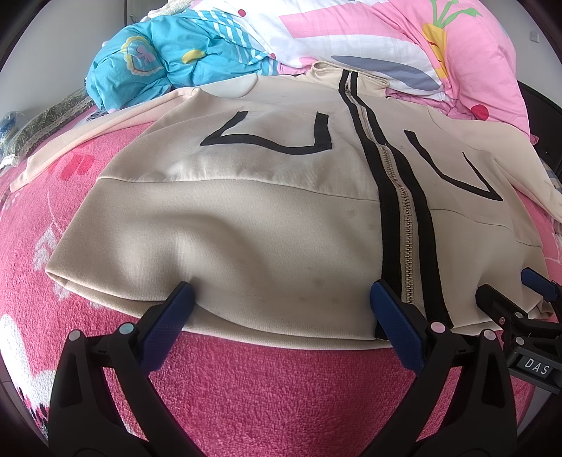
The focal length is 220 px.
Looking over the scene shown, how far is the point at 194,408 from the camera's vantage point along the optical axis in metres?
0.064

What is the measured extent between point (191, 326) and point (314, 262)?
0.059 m

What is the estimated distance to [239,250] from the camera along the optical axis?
0.092 m

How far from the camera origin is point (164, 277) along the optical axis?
8.4 centimetres

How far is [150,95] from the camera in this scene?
337 mm

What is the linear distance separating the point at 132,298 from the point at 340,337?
0.302 feet

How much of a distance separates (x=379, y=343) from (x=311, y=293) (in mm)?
38

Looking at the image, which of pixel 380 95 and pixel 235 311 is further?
pixel 380 95

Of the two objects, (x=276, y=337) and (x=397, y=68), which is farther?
(x=397, y=68)

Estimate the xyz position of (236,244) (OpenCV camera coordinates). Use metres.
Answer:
(-0.018, 0.006, 0.093)

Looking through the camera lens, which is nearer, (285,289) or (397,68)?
(285,289)

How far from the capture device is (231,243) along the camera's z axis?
0.306 feet

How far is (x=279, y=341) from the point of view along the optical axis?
0.253 ft

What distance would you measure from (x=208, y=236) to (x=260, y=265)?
27mm

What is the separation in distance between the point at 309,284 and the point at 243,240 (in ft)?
0.112

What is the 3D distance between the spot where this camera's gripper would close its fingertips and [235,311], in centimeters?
5.3

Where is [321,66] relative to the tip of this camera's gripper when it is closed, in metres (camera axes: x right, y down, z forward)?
(0.074, -0.311, 0.150)

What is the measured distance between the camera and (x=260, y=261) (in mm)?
91

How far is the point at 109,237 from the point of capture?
0.094 meters

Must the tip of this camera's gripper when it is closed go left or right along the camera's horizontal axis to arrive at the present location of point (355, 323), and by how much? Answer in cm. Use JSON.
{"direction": "right", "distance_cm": 3.2}

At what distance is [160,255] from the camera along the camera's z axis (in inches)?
3.52

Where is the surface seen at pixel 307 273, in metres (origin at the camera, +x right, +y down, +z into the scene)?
(0.013, 0.018, 0.089)

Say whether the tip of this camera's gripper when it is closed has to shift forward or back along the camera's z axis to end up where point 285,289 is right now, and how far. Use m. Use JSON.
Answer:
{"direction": "back", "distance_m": 0.045}

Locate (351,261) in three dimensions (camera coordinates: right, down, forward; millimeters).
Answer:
(32, 13, 92)

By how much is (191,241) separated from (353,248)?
2.88 inches
